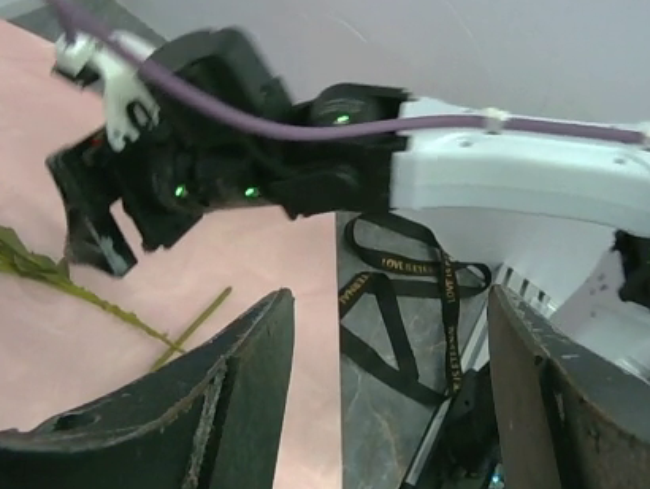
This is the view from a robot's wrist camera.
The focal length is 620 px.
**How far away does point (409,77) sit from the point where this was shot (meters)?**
0.795 m

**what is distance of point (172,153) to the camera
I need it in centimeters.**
42.8 cm

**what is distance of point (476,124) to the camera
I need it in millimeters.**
378 mm

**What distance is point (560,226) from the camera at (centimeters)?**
82.2 cm

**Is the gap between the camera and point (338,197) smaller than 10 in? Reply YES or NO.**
NO

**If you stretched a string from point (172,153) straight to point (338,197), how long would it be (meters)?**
0.120 m

